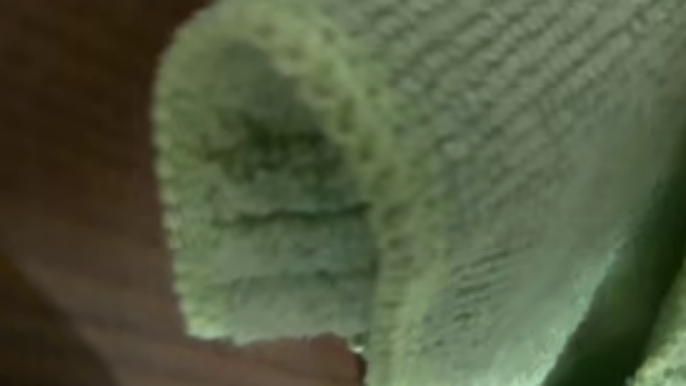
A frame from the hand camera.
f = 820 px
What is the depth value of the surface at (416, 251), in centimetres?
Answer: roughly 6.5 centimetres
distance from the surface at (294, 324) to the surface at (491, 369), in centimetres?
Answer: roughly 2.2 centimetres
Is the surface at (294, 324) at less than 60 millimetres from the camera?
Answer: no
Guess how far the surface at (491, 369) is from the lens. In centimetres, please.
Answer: roughly 8.7 centimetres
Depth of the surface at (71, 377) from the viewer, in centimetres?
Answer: roughly 10.1 centimetres
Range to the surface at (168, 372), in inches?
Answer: roughly 4.2 inches
